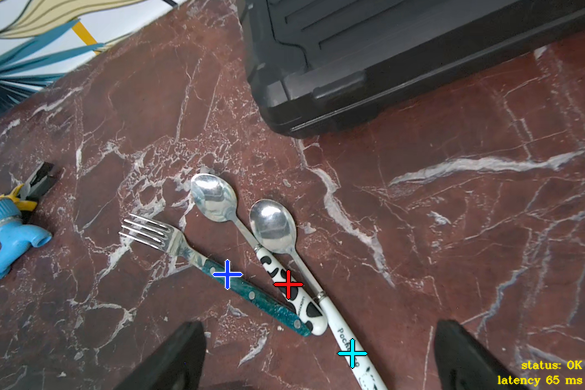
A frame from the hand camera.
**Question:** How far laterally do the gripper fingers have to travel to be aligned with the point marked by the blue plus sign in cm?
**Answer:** My estimate is 8.3 centimetres to the left.

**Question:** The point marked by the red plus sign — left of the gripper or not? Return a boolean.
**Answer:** true

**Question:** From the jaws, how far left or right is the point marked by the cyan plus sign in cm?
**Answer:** Should be 2.4 centimetres to the right.

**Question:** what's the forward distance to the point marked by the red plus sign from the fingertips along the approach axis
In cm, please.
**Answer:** 10.2 centimetres in the pointing direction.

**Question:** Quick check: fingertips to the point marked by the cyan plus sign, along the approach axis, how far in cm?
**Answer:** The point marked by the cyan plus sign: 6.1 centimetres.

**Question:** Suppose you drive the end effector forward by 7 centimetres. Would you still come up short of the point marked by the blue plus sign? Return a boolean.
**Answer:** true

